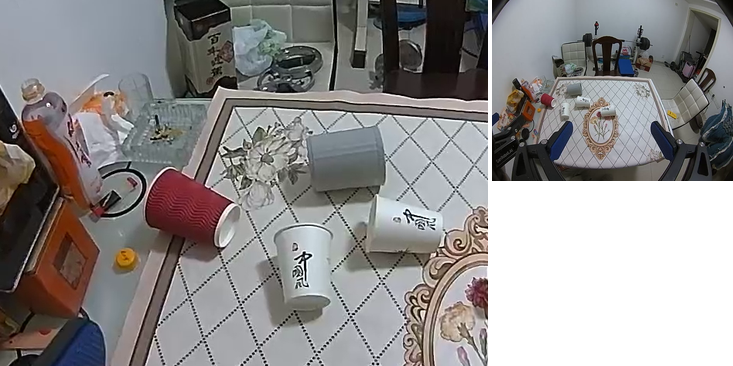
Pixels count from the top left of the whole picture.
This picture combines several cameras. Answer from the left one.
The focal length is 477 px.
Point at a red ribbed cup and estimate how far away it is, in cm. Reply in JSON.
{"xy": [190, 209], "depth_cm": 56.7}
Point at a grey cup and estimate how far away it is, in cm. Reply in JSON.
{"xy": [344, 159], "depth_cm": 60.2}
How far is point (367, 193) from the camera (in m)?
0.64
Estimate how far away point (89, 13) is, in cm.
80.1
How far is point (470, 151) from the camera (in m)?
0.68
